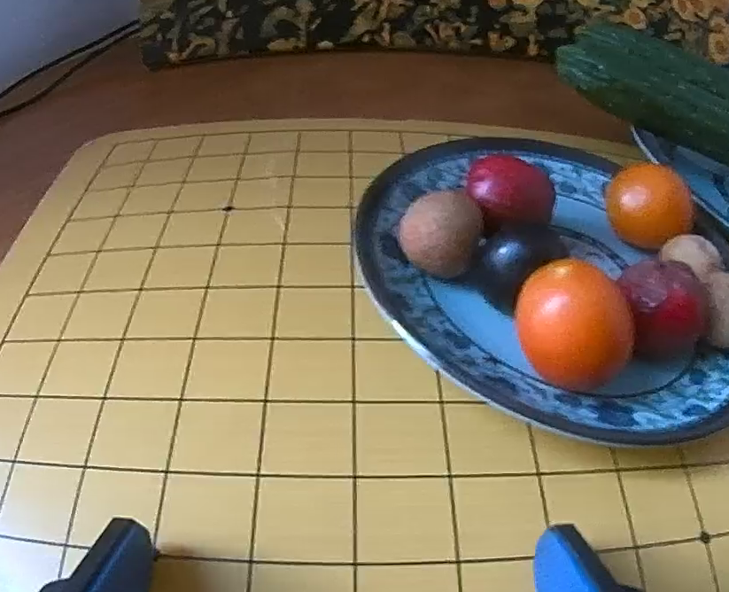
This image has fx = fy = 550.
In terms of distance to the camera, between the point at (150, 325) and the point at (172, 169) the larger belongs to the point at (172, 169).
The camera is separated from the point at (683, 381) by 15 centimetres.
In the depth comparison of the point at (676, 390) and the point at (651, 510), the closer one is the point at (651, 510).
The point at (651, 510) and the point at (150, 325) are 16 centimetres apart.
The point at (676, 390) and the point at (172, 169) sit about 22 centimetres from each other.
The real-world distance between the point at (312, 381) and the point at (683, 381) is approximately 11 centimetres.
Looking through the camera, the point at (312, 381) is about 15 centimetres away.
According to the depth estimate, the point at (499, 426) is 14 centimetres from the camera.
